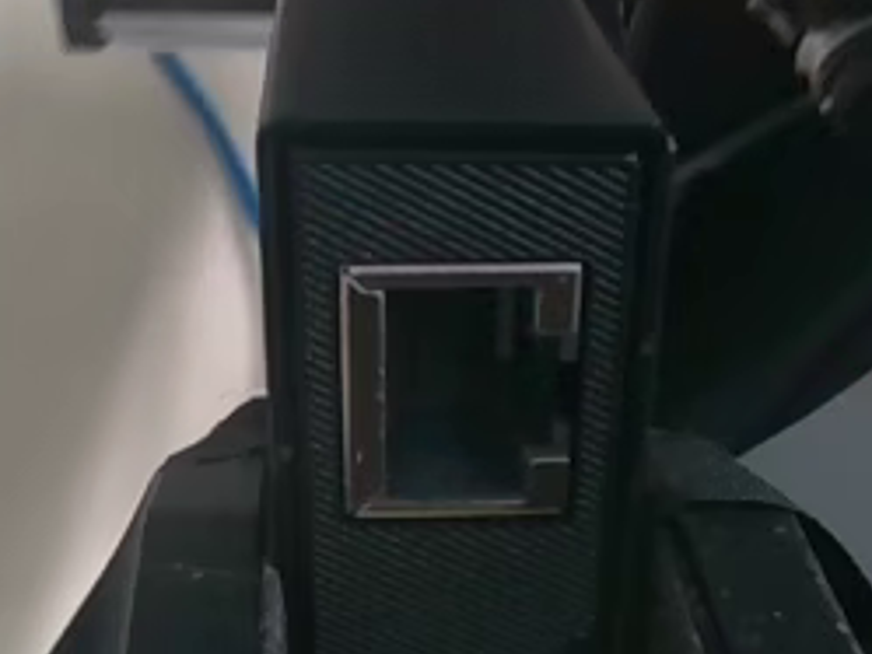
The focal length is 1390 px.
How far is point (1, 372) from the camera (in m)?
0.25
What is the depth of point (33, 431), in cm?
24.7
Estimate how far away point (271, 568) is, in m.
0.08
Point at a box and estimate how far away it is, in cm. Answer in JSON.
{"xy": [453, 295], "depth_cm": 7.4}
